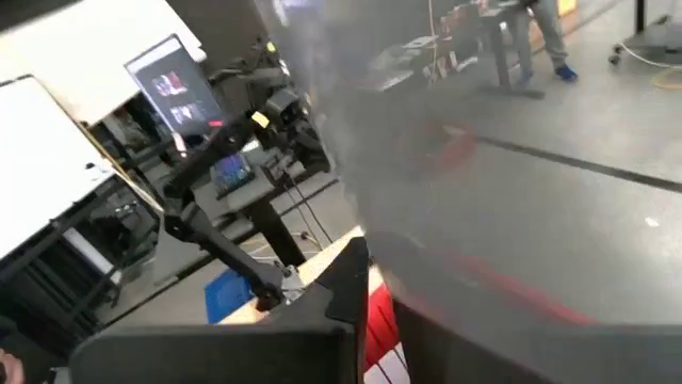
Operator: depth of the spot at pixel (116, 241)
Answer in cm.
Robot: Roughly 288.3 centimeters.
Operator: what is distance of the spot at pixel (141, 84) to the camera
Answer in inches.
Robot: About 48.7 inches.
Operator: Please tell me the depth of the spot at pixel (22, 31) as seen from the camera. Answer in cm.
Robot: It's roughly 207.4 centimeters from the lens.
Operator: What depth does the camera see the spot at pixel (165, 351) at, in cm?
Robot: It's about 3.5 centimeters away.
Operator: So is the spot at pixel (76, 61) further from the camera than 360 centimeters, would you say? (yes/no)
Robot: no
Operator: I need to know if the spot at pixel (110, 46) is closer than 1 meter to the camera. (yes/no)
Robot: no
